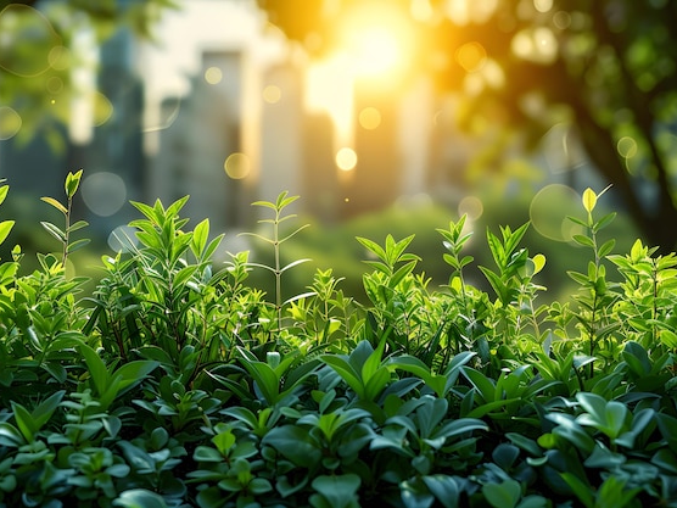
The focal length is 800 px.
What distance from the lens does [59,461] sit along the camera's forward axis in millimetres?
1133

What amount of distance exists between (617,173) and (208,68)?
27.1 meters

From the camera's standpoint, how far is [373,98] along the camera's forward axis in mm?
31879

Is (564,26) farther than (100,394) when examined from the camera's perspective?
Yes

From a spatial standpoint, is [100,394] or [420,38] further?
[420,38]

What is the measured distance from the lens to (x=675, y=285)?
151 centimetres

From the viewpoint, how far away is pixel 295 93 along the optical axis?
1543 inches

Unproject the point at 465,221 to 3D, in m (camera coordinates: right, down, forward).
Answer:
(0.24, -0.06, 1.52)

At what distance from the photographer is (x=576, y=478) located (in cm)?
110

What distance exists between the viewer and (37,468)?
3.70ft

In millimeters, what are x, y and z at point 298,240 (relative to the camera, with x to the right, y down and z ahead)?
(-710, -240, 14289)

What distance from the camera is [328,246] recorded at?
43.8 ft

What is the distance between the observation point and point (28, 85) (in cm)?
1277

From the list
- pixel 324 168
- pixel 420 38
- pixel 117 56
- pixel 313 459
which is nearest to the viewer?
pixel 313 459

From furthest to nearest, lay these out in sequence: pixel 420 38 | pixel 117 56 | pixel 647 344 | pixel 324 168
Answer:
1. pixel 324 168
2. pixel 117 56
3. pixel 420 38
4. pixel 647 344

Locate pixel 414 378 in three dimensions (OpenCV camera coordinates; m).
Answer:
(0.12, 0.20, 1.28)

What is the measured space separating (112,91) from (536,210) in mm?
18794

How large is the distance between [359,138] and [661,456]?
3591cm

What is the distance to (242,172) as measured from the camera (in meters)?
34.1

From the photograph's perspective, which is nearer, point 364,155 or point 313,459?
point 313,459

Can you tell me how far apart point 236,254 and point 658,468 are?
0.83m

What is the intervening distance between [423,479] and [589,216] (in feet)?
2.17

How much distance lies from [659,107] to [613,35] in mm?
1925
